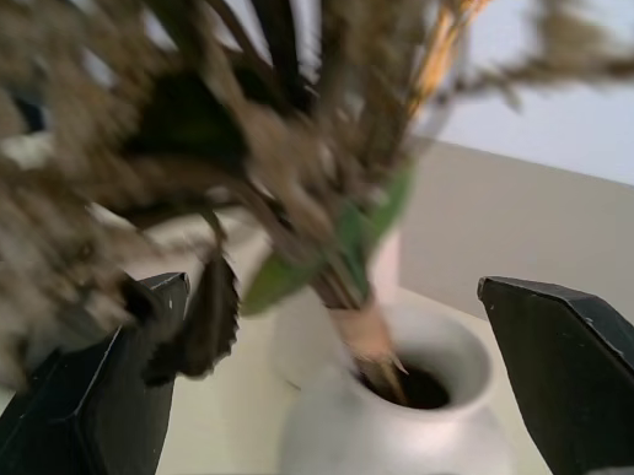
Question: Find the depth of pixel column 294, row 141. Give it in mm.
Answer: Estimated at 82 millimetres.

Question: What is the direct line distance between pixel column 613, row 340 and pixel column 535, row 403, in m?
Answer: It's about 0.022 metres.

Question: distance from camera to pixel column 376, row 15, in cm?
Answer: Roughly 7.8 centimetres.

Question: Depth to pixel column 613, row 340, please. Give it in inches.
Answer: The depth is 2.7 inches.

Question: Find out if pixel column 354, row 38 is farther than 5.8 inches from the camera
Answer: Nope.

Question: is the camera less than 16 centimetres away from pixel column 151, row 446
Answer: Yep.

